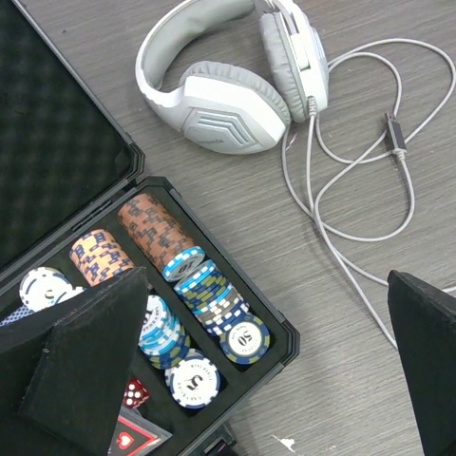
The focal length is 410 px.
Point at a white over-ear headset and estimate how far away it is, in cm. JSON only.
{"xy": [224, 106], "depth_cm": 35.1}
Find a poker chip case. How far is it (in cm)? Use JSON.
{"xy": [9, 163], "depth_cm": 35.3}
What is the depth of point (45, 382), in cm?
8.3
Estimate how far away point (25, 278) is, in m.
0.35
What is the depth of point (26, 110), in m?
0.35
